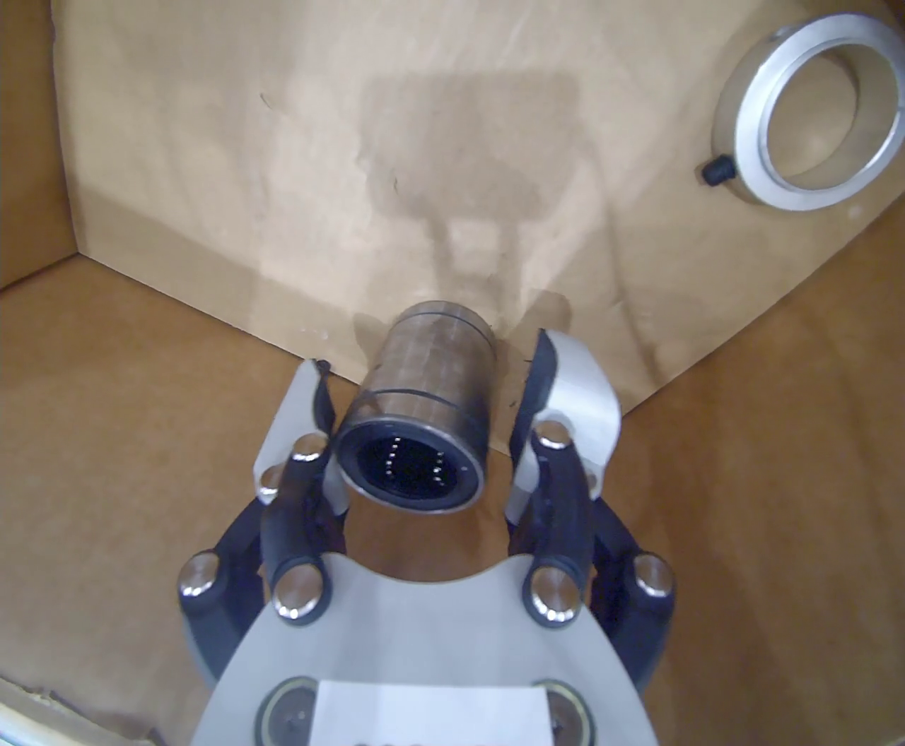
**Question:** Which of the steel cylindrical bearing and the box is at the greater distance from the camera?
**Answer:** box

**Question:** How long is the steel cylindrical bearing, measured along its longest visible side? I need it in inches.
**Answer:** 3

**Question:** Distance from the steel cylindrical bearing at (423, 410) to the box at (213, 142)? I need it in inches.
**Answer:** 5

